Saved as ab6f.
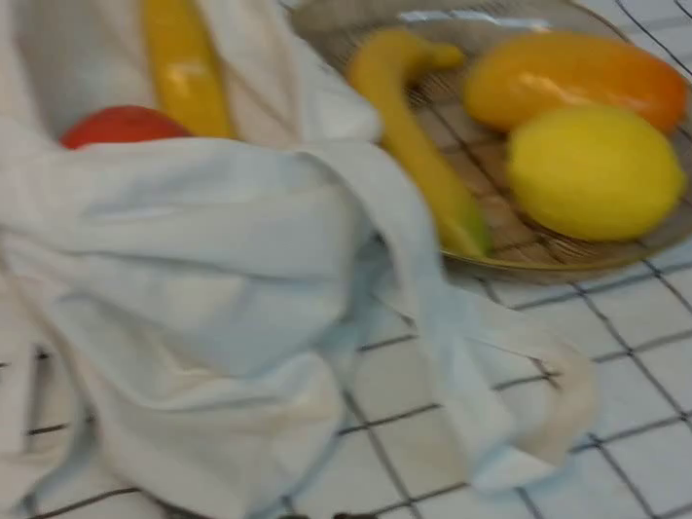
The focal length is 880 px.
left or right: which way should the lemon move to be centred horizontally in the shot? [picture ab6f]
left
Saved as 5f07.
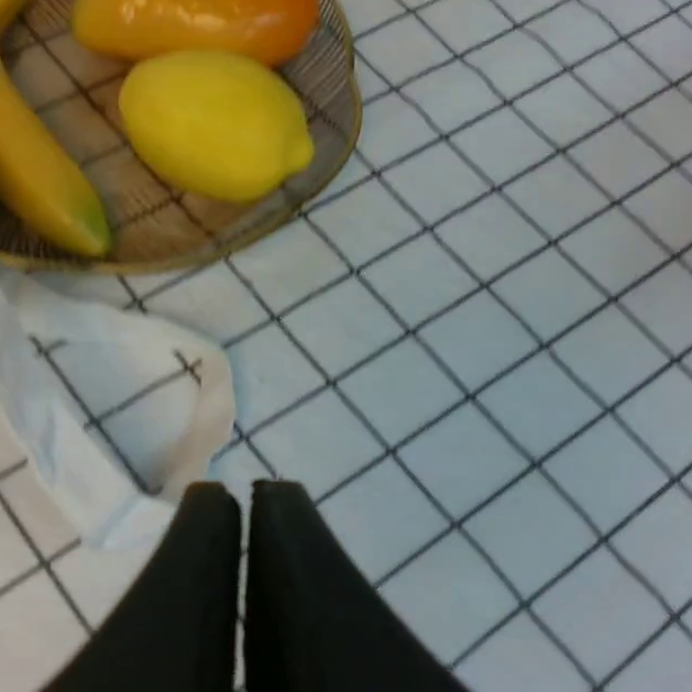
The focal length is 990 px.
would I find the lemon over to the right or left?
left
